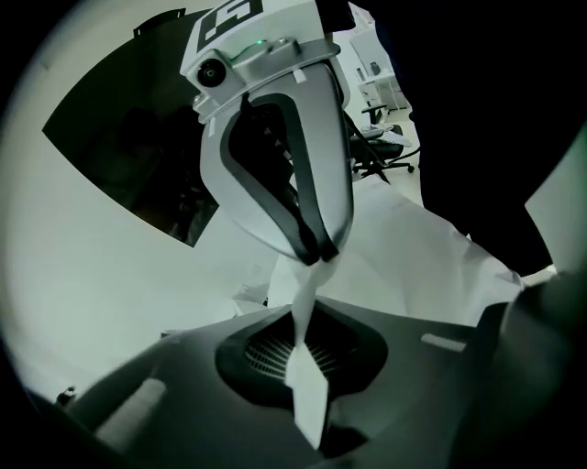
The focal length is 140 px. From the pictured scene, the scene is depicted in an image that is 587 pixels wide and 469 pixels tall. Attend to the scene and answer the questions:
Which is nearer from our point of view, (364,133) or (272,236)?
(272,236)

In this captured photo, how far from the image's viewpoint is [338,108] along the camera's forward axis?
59mm

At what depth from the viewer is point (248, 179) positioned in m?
0.073

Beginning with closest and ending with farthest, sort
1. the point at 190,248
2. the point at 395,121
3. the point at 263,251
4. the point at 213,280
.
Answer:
the point at 190,248 < the point at 213,280 < the point at 263,251 < the point at 395,121

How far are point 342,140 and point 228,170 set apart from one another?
6.6cm

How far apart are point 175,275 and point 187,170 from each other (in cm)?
73.8

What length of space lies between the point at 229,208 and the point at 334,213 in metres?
0.061

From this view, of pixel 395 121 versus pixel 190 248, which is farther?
pixel 395 121

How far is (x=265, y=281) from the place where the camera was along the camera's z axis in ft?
3.812

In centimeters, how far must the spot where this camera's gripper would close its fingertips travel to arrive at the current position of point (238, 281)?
105.4

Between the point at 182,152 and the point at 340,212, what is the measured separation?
467mm

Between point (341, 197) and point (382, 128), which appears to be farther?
point (382, 128)

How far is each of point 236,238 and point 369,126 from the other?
4.914 feet

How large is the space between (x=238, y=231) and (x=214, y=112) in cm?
90.2

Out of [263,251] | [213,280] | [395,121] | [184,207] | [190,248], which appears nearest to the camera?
[184,207]

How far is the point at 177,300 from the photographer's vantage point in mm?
708

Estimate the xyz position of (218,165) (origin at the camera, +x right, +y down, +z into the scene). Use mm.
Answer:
(-50, -42, 78)

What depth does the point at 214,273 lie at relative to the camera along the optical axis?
2.806 feet

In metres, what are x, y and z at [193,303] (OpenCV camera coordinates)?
(-0.735, 0.530, 0.783)

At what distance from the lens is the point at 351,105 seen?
3.272ft

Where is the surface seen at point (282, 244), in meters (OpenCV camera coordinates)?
(-0.007, 0.008, 0.071)

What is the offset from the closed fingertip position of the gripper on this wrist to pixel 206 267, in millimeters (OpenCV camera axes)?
(-606, 204, 706)

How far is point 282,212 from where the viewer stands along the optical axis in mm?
70

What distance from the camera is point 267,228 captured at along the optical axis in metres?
0.072

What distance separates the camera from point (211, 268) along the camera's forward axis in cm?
83.9

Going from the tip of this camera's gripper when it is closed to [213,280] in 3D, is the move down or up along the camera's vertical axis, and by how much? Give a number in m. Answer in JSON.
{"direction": "down", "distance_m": 0.309}

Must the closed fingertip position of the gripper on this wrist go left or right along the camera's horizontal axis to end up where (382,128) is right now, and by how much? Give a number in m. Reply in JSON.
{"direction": "right", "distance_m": 0.727}
